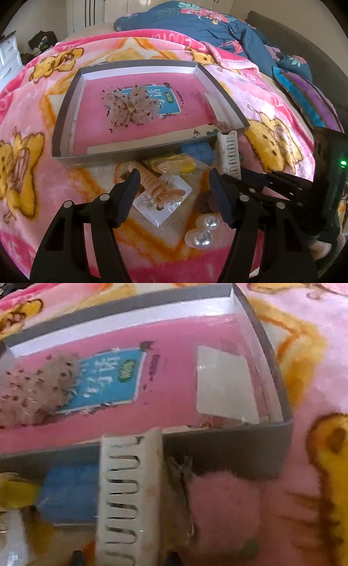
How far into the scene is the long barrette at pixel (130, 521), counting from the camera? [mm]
approx. 107 mm

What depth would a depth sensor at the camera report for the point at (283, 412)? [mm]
approx. 142 mm

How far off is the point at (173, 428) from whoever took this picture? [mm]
approx. 189 mm

